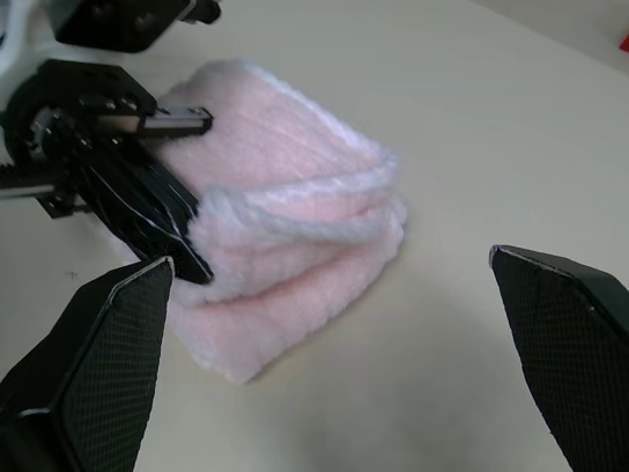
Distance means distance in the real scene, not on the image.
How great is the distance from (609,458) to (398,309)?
0.16m

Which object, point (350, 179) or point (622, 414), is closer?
point (622, 414)

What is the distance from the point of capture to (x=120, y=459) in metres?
0.07

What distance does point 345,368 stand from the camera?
0.20 metres

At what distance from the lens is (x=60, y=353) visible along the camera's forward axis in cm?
6.0

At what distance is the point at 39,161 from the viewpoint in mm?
172

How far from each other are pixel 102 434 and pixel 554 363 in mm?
74

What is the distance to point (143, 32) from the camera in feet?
0.58

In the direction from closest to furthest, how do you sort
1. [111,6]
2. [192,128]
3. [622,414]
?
[622,414]
[111,6]
[192,128]

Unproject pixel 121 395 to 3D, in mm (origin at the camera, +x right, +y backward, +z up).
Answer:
(-30, -70, -25)

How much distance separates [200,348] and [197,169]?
0.273 ft

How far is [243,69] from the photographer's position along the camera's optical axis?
0.797ft

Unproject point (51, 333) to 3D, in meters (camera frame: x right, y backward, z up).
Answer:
(-0.038, -0.064, -0.014)

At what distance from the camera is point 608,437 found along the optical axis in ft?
0.22

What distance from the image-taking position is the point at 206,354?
0.634ft

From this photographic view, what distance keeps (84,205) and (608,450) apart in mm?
184
